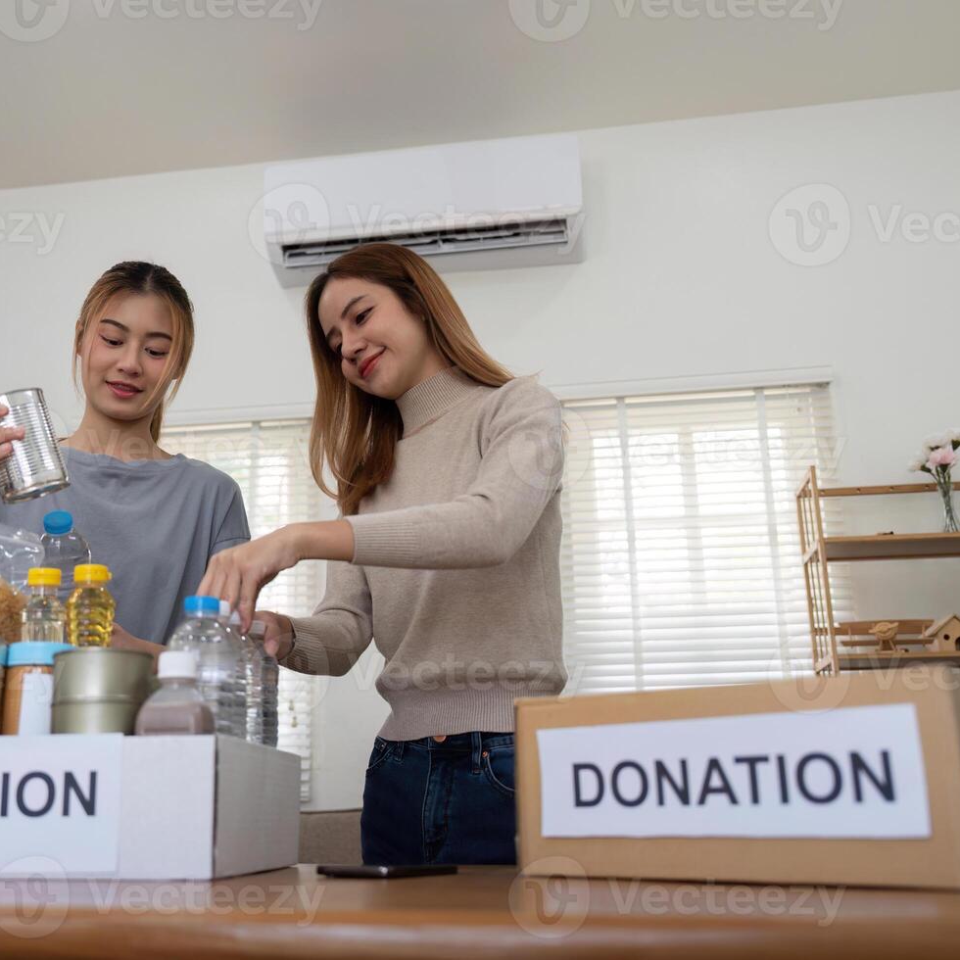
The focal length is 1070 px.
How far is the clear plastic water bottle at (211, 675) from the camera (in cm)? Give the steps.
Endpoints: (183, 612), (246, 727)
Actual span: about 10.2 cm
Apparent span = sqrt((246 - 183)^2 + (727 - 612)^2) = 131 px
Depth = focal length * actual span / apparent span = 1070 * 10.2 / 131 = 83.3 cm
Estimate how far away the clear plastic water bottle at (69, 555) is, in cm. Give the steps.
Endpoints: (54, 510), (63, 600)
Actual span: about 8.9 cm
Apparent span = sqrt((63 - 54)^2 + (600 - 510)^2) = 90 px
Depth = focal length * actual span / apparent span = 1070 * 8.9 / 90 = 105.8 cm
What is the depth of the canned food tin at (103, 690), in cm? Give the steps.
Endpoints: (53, 685), (154, 685)
Actual span: about 6.6 cm
Apparent span = 154 - 53 = 101 px
Depth = focal length * actual span / apparent span = 1070 * 6.6 / 101 = 69.9 cm
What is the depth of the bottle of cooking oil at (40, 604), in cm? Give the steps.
Endpoints: (46, 567), (43, 641)
Actual span: about 5.7 cm
Apparent span = sqrt((46 - 43)^2 + (641 - 567)^2) = 74 px
Depth = focal length * actual span / apparent span = 1070 * 5.7 / 74 = 82.4 cm
